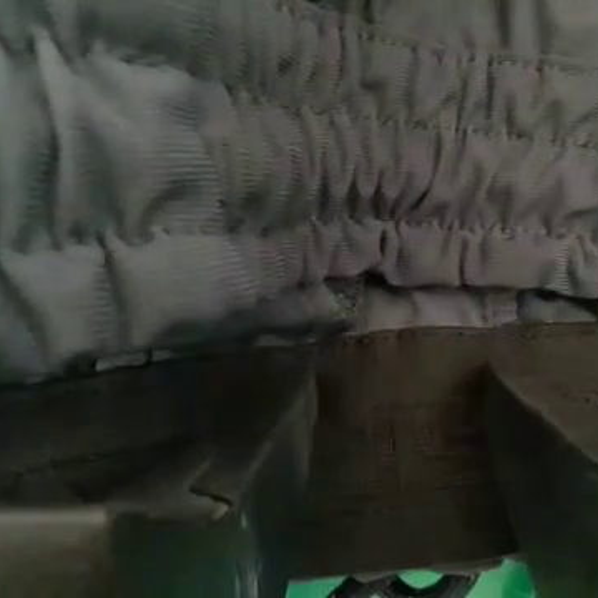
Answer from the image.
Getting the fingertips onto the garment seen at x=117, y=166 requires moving 4.7 centimeters left, 4.6 centimeters up and 1.2 centimeters back.
